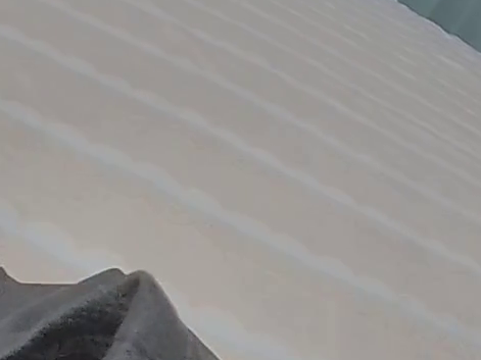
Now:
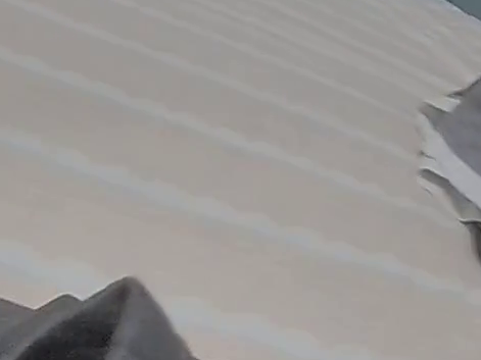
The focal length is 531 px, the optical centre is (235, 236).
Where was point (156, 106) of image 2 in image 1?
[443, 247]
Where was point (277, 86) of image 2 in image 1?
out of view
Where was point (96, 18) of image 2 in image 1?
[357, 142]
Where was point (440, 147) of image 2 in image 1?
out of view
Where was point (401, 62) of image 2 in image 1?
out of view
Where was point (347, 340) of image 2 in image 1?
out of view
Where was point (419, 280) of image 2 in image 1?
out of view
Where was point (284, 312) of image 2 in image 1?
out of view
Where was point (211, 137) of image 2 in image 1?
out of view
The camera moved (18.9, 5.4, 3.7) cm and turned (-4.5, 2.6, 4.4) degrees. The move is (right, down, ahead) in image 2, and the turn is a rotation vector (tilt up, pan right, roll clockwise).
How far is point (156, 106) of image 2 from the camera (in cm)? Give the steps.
Match in image 1: (443, 247)
Lens distortion: too large to triangulate
Depth by eye: about 34.9 cm
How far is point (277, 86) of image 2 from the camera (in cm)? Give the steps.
Match in image 1: out of view, so can't triangulate
Depth by eye: about 44.2 cm
